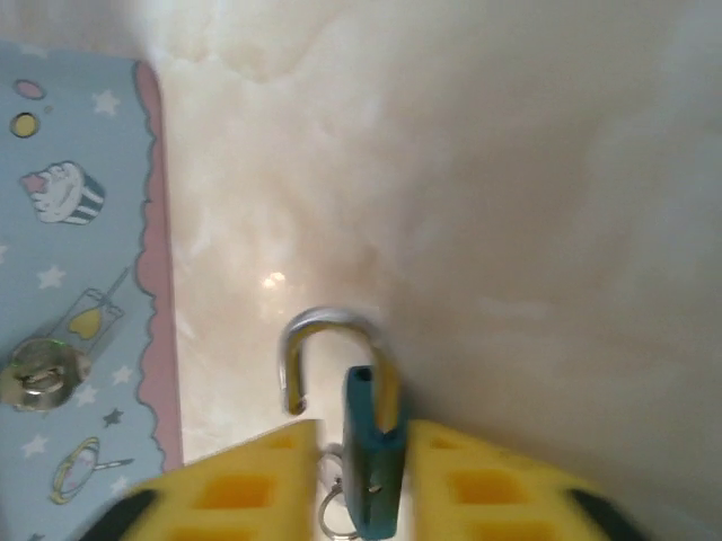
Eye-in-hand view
Query: Which one is less deep in the scene, pixel (107, 248) or the padlock at (370, 451)?
A. the padlock at (370, 451)
B. pixel (107, 248)
Result: A. the padlock at (370, 451)
Query: How far from the camera would you say pixel (555, 117) is?
A. 7 cm
B. 12 cm
Result: A. 7 cm
Query: Assess if pixel (512, 183) is at a larger distance from the camera than the round metal fitting at (43, 373).
A. Yes
B. No
Result: B. No
